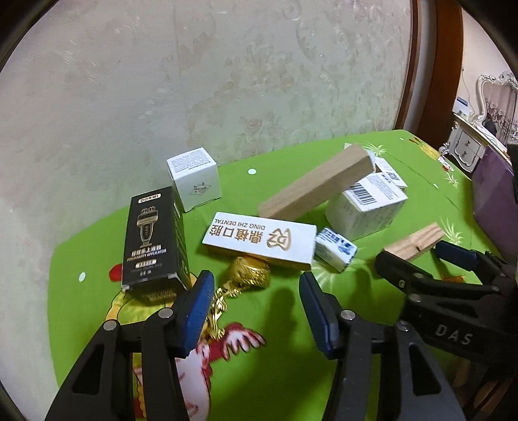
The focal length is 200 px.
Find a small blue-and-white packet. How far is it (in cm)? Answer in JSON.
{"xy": [335, 247], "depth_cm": 13.9}
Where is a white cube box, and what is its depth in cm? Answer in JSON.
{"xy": [194, 178], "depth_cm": 16.4}
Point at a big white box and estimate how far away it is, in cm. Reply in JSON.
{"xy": [365, 207], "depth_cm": 13.2}
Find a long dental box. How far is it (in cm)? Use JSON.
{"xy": [262, 239], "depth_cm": 13.7}
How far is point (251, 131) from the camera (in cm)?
22.8
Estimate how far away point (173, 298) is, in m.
0.121
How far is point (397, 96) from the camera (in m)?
0.331
